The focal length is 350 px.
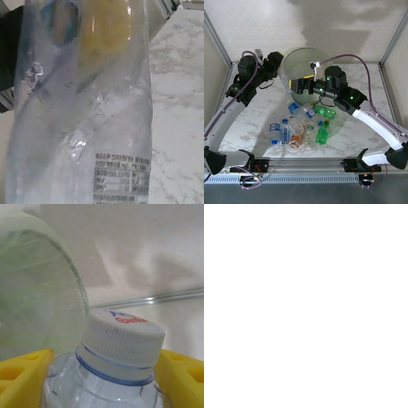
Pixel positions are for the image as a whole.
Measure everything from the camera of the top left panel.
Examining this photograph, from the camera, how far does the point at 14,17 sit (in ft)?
0.657

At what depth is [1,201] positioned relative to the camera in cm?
74.9

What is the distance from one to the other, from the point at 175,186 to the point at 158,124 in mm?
129

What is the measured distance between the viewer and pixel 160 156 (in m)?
0.585

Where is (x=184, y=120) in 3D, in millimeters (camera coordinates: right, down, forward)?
(139, 31, 607)

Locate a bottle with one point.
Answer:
(82, 146)

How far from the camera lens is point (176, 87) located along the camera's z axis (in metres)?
0.665

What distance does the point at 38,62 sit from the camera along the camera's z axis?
0.148m

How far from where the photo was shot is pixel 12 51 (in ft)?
0.594

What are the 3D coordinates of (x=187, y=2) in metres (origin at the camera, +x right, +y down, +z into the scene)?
(0.200, -0.235, 0.837)

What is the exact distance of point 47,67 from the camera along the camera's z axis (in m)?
0.147

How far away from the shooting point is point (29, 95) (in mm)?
143
